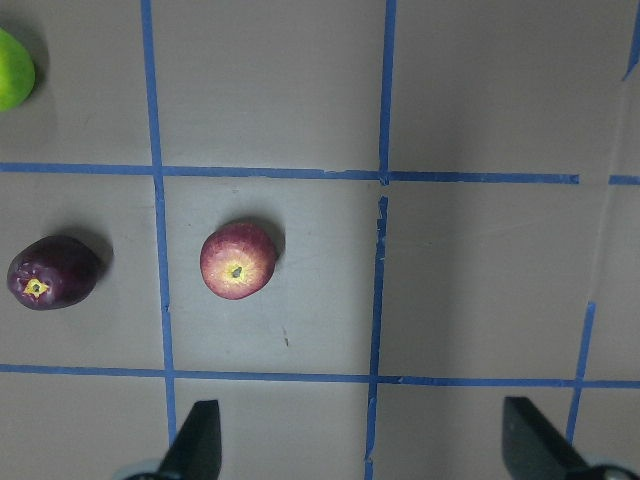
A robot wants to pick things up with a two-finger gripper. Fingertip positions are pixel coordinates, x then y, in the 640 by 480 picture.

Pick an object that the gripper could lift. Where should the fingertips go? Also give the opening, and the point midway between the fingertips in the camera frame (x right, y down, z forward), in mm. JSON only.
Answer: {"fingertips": [[201, 234], [275, 282]], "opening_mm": 90, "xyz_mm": [-86, 17, 477]}

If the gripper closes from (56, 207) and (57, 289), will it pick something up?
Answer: No

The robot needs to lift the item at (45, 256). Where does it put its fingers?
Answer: [[27, 235], [79, 311]]

